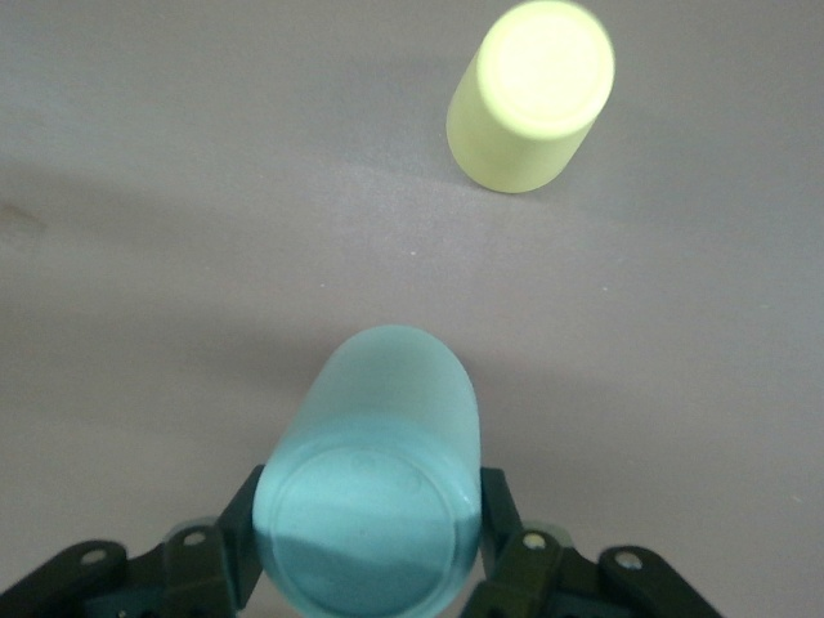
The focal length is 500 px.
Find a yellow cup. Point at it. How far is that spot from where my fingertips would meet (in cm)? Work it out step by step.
Where the fingertips would meet: at (382, 492), depth ≈ 16.4 cm
Yellow cup: at (531, 95), depth ≈ 20.1 cm
Forward = object depth − fingertip depth = 20.1 − 16.4 = 3.7 cm
Right of the fingertips ≈ 5.8 cm
Down from the fingertips ≈ -14.7 cm
Straight-line distance = √(forward² + right² + down²) = √(3.7² + 5.8² + (-14.7)²) = 16.2 cm
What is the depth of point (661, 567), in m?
0.103
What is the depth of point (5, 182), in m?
0.291
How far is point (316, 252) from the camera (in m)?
0.290
